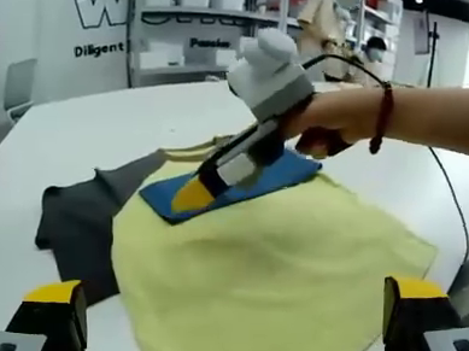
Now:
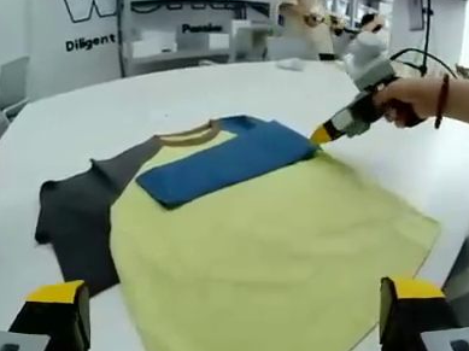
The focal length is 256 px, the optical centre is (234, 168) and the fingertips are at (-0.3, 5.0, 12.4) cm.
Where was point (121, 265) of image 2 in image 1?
[121, 277]
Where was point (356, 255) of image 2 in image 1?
[355, 275]
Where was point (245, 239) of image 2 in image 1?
[246, 257]
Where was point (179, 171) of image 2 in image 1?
[182, 187]
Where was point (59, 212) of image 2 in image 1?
[61, 219]
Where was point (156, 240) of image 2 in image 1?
[158, 254]
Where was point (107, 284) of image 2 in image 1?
[107, 293]
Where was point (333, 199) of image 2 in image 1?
[333, 221]
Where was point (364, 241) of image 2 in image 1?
[363, 262]
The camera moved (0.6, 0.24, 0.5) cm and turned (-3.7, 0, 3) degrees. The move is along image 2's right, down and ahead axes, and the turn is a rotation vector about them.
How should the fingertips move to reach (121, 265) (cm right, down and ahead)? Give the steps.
Same point in image 1: (121, 277)
Lens distortion: too large to triangulate
Depth by eye ≈ 22.0 cm
Right of the camera ≈ -11.1 cm
Down from the camera ≈ 9.5 cm
Offset = (right, down, depth) - fingertips = (-11.1, 9.5, 22.0) - (-0.3, 5.0, 12.4) = (-10.8, 4.5, 9.6) cm
If I closed now, would that point be between the fingertips? no
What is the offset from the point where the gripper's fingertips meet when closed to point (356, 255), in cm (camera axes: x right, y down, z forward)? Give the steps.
Same point in image 1: (355, 275)
Lens distortion: too large to triangulate
Depth by eye ≈ 23.8 cm
Right of the camera ≈ 12.8 cm
Down from the camera ≈ 9.1 cm
Offset = (right, down, depth) - fingertips = (12.8, 9.1, 23.8) - (-0.3, 5.0, 12.4) = (13.1, 4.1, 11.4) cm
If I closed now, would that point be between the fingertips? no
